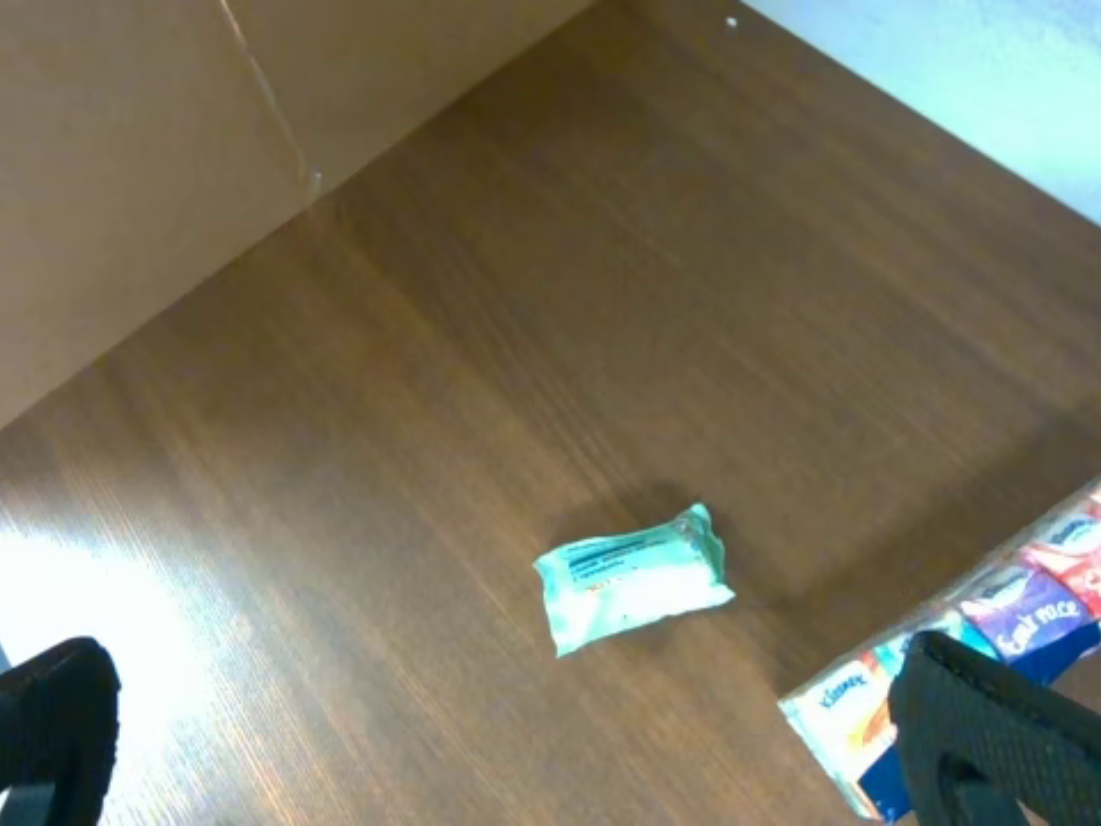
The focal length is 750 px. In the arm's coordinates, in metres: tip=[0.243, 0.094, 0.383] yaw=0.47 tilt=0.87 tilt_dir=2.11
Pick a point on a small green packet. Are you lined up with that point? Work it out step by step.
Small green packet: pixel (627, 581)
Spot straight below the gripper: (586, 729)
Error right in the image ≈ 0.027 m
Error up in the image ≈ 0.082 m
Image right, in the arm's axes = (cos(yaw), sin(yaw)) = (cos(0.47), sin(0.47)) = (0.892, 0.453)
Image up, in the arm's axes = (-sin(yaw), cos(yaw)) = (-0.453, 0.892)
Move = error right × image right + error up × image up = 0.027 × (0.892, 0.453) + 0.082 × (-0.453, 0.892) = (-0.013, 0.085) m
Target = tip + move = (0.243, 0.094) + (-0.013, 0.085) = (0.230, 0.179) m
Distance to move = √((-0.013)² + 0.085²) = 0.086 m
Lined up (within 0.02 m)? 0.086 ≥ 0.02, so no
